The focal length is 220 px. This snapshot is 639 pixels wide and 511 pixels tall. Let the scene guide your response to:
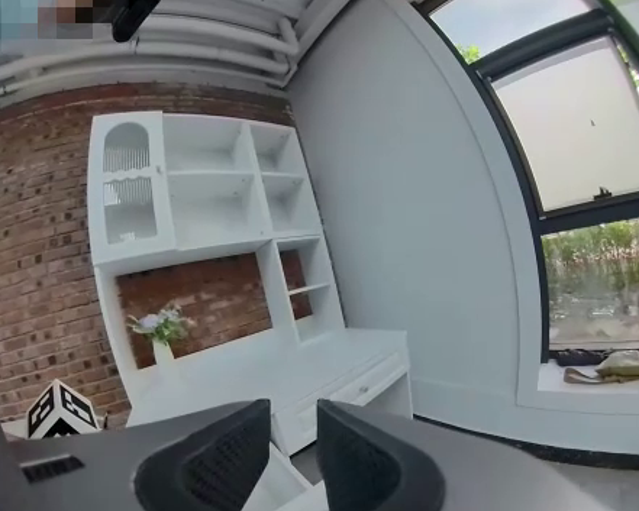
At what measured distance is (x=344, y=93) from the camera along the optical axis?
1293 mm

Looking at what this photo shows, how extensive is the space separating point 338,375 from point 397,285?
71.9 centimetres

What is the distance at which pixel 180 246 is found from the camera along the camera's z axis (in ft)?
2.385

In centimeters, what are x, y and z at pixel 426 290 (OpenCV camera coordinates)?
(54.8, 16.3, 106.6)

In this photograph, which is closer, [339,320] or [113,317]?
[113,317]

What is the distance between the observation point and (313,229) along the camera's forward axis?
46.07 inches

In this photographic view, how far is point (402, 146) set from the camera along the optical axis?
1.085 metres

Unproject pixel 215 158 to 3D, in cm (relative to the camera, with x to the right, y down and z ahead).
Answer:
(-57.5, -57.2, 113.9)

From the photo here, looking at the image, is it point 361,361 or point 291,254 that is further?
point 291,254

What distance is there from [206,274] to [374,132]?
3.950 feet

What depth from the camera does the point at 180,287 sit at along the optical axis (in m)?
0.948

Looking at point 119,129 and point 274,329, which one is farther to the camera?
point 274,329

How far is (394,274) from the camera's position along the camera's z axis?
3.934ft

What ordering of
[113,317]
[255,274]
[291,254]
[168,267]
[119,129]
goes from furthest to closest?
[291,254], [255,274], [168,267], [119,129], [113,317]

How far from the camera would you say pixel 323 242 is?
1169 millimetres

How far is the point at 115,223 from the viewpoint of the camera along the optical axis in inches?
23.62

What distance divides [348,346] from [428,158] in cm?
94.3

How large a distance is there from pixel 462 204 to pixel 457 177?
0.125 meters

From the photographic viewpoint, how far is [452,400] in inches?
37.06

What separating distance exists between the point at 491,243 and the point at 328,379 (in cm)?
85.9

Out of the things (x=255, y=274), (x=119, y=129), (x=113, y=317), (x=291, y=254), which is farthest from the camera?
(x=291, y=254)

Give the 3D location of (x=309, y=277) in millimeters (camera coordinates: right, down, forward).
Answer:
(-58, 125, 1267)

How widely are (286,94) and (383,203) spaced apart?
4.560ft
